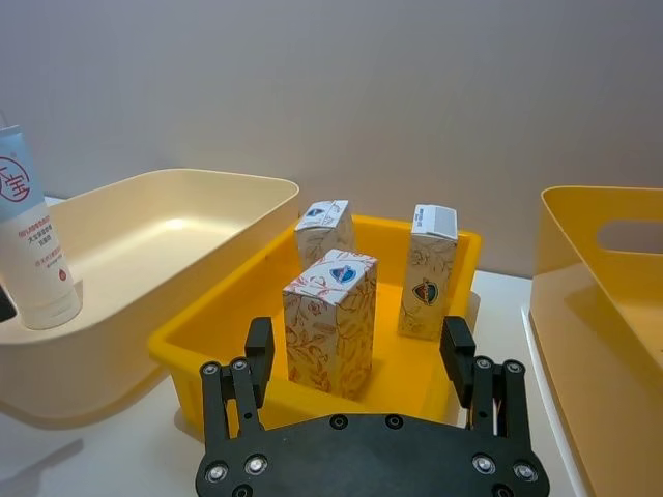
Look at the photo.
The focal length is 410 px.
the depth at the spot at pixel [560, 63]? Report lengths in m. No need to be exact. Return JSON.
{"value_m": 0.35}
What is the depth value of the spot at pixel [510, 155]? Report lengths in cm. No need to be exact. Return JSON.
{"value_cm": 40}
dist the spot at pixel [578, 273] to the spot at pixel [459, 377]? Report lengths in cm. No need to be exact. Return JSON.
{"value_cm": 14}
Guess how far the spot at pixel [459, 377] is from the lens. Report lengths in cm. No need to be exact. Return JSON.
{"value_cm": 15}
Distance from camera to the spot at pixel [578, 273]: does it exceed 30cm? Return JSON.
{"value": false}
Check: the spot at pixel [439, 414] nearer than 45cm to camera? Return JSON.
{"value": true}
